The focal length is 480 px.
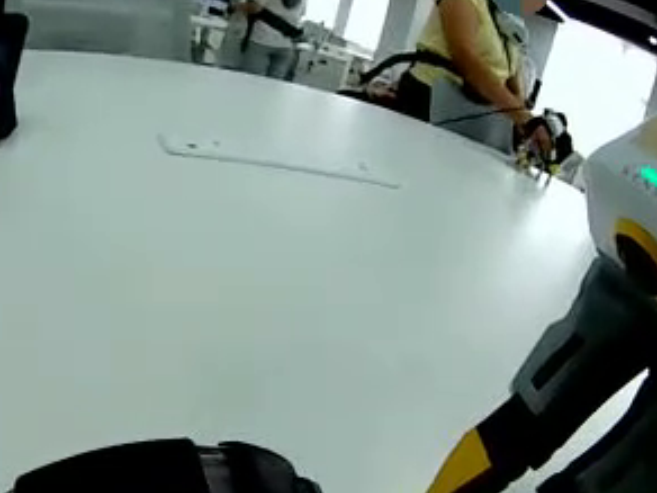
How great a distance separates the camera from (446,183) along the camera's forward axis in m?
0.786

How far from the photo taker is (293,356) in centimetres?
25.8

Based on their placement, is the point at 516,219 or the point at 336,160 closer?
the point at 336,160

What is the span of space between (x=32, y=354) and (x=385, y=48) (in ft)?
21.858

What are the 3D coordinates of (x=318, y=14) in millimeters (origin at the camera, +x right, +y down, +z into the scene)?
(79, -3316, 6350)

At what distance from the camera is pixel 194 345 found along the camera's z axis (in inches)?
9.33

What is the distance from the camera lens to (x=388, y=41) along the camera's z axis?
20.233 feet

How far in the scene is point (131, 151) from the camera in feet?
1.447

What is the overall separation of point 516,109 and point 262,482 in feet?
5.265

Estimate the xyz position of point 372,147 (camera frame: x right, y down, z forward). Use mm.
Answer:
(81, -168, 812)

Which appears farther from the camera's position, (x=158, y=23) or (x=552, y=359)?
(x=158, y=23)

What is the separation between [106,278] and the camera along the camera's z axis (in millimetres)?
256

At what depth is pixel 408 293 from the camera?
37.9 centimetres

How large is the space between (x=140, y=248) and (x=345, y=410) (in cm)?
16.7

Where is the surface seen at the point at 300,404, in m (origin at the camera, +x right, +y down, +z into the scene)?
(-0.012, 0.078, 0.230)

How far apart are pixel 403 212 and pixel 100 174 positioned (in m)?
0.336

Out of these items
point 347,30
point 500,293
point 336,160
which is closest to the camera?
point 500,293

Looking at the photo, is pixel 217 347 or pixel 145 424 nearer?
pixel 145 424

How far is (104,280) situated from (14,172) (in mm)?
172

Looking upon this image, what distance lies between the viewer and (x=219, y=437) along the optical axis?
0.192 meters

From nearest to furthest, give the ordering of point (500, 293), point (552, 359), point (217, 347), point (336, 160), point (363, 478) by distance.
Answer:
point (552, 359) < point (363, 478) < point (217, 347) < point (500, 293) < point (336, 160)

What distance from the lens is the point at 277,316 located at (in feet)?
0.939

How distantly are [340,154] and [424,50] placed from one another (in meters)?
1.025
